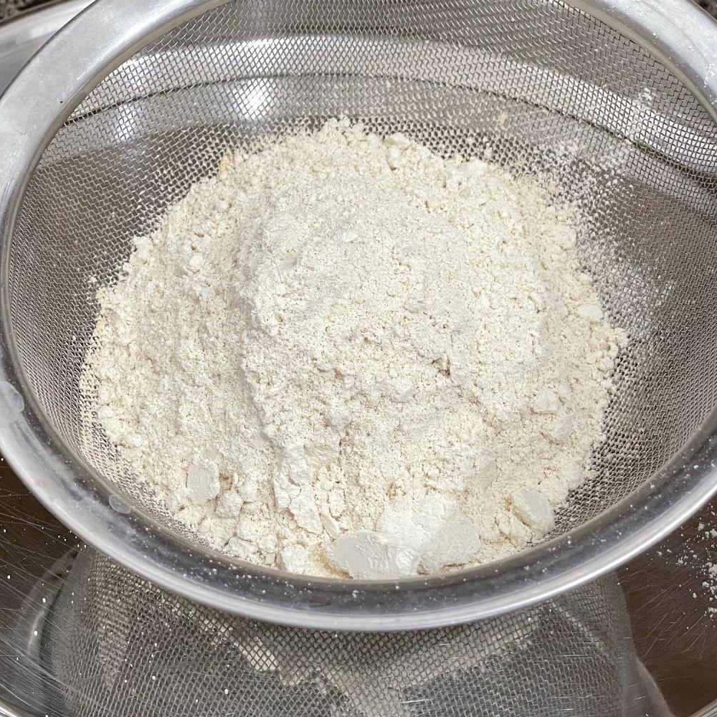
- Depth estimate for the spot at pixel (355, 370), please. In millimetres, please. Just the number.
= 302
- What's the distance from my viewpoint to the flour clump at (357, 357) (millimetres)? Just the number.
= 304
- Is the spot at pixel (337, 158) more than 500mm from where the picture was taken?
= no
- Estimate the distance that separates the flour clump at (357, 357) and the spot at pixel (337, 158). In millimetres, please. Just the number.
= 75
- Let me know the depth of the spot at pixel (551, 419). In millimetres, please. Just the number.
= 315
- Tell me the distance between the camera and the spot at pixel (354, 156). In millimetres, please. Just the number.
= 354
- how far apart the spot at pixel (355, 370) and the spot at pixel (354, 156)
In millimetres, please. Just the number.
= 79
